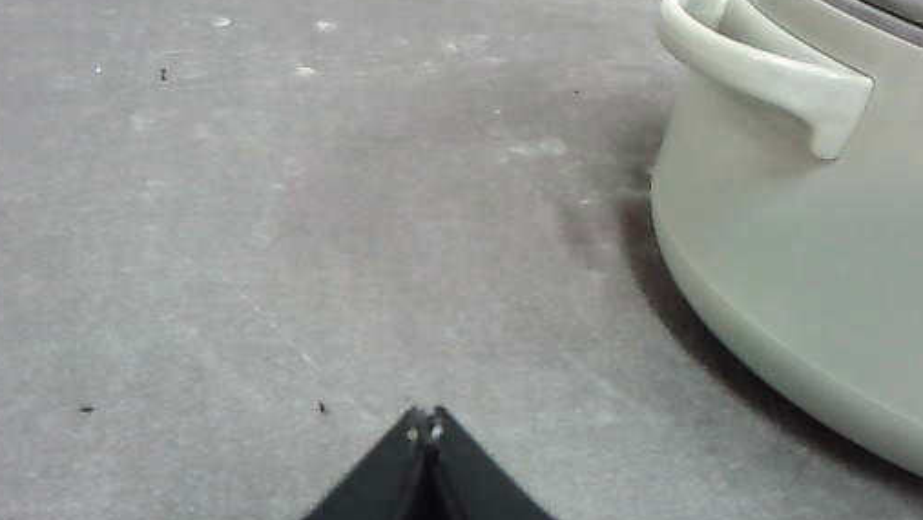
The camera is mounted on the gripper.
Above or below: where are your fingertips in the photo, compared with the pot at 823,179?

below

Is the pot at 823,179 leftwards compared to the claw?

no

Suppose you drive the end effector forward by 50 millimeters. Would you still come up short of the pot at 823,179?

yes

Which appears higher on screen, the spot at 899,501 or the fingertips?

the fingertips

